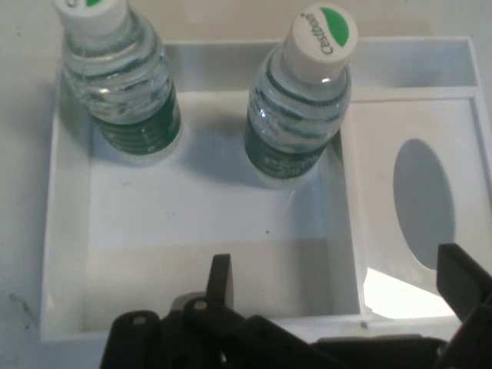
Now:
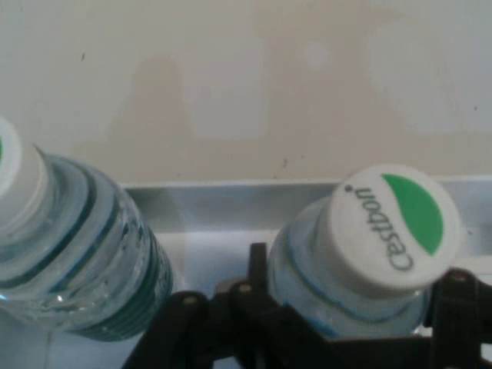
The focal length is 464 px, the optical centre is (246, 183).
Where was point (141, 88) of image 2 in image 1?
out of view
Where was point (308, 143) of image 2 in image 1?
[278, 26]
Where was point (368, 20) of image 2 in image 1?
out of view
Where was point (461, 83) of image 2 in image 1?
out of view
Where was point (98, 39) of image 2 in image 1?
out of view
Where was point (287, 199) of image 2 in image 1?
[261, 58]
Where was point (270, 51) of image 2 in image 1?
out of view
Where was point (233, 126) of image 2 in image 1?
[219, 12]
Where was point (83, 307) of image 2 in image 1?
[135, 103]
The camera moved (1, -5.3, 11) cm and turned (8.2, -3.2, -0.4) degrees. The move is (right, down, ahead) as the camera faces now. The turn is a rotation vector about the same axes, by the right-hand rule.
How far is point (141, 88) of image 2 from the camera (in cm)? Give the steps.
In image 1: out of view, so can't triangulate
Depth ≈ 34.6 cm
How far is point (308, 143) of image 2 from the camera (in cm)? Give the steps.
In image 1: (278, 26)
Lens distortion: small
Corrected for the turn = (278, 26) rotated by (-8.2, 3.2, 0.4) degrees = (303, 97)
Parallax in y = 97 - 143 = -46 px
Pixels from centre = 97 - 183 = -86 px
Depth = (focal length * move down - pixels from centre * move ahead) / parallax = (464 * (-5.3) - (-86) * 11) / (-46) = (-2459.2 - (-946)) / (-46) = -1513.2 / (-46) = 32.9 cm
